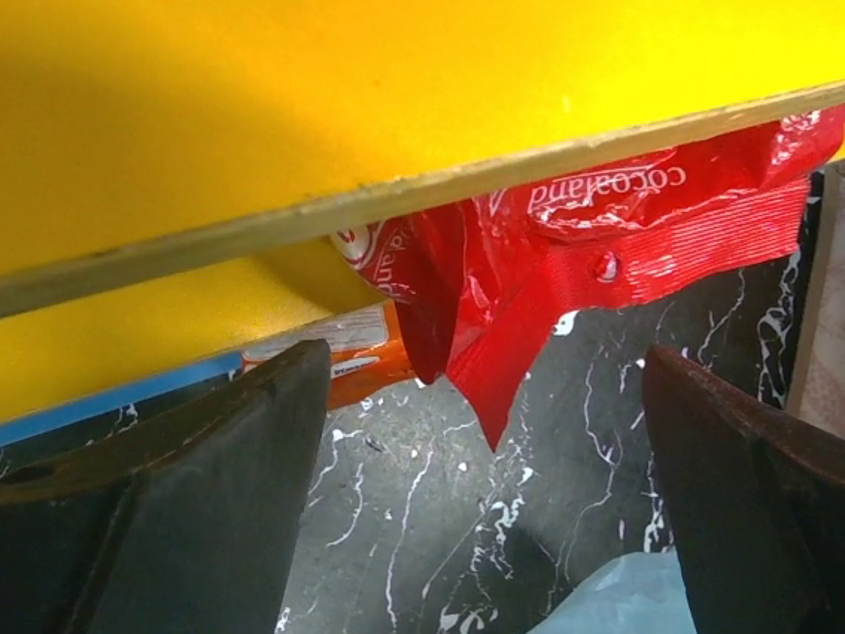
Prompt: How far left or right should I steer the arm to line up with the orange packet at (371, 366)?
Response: 4.7 cm left

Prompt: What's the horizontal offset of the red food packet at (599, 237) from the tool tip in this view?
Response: 2.9 cm right

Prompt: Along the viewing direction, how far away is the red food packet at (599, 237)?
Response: 16.2 cm

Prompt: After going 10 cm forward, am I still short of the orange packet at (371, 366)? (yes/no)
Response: no

